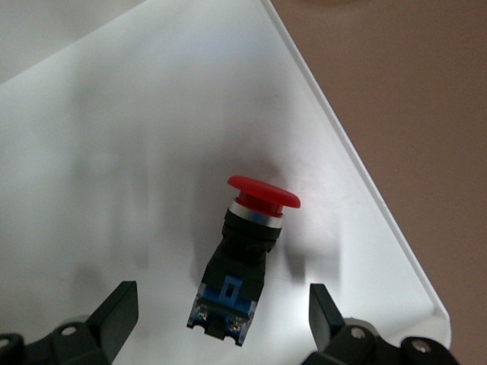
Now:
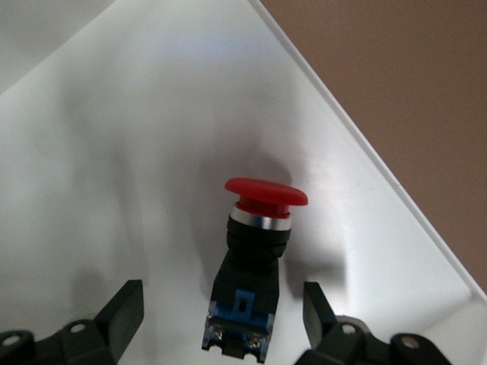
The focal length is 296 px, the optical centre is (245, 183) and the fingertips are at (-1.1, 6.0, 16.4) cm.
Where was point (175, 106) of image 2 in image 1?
[186, 103]
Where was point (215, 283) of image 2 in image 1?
[208, 267]
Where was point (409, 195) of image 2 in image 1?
[391, 213]
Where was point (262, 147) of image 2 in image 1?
[263, 151]
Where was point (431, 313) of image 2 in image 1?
[397, 322]
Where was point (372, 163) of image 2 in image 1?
[362, 180]
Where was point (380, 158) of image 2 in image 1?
[370, 176]
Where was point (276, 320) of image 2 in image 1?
[258, 308]
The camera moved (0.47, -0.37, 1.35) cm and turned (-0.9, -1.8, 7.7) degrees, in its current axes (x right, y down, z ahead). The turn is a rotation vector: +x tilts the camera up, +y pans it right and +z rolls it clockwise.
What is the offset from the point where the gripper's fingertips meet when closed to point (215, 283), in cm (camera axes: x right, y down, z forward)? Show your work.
Same point in image 1: (208, 267)
Lens distortion: small
With the camera's turn undone = (208, 267) rotated by (0.9, 1.8, -7.7) degrees = (229, 265)
Shift in y = 265 - 283 = -18 px
Pixels from centre = 265 - 183 = 82 px
Depth = (focal length * move down - pixels from centre * move ahead) / shift = (296 * (-0.37) - 82 * 1.35) / (-18) = (-109.52 - 110.7) / (-18) = -220.22 / (-18) = 12.2 cm
Right of the camera = (x - centre x) * depth / focal length = (215 - 245) * 12.2 / 296 = -1.2 cm
Down from the camera = (y - centre y) * depth / focal length = (283 - 183) * 12.2 / 296 = 4.1 cm
From the fingertips = (right, down, depth) - fingertips = (-1.2, 4.1, 12.2) - (-1.1, 6.0, 16.4) = (-0.1, -1.9, -4.2) cm
Between the fingers? no
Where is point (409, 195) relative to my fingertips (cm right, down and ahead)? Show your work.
Same point in image 1: (391, 213)
Lens distortion: small
With the camera's turn undone = (391, 213) rotated by (0.9, 1.8, -7.7) degrees = (405, 188)
Shift in y = 188 - 195 = -7 px, too small to triangulate
Depth ~ 16.3 cm
Right of the camera ~ 9.2 cm
Down from the camera ~ 0.7 cm
From the fingertips = (right, down, depth) - fingertips = (9.2, 0.7, 16.3) - (-1.1, 6.0, 16.4) = (10.3, -5.3, -0.1) cm
Between the fingers? no
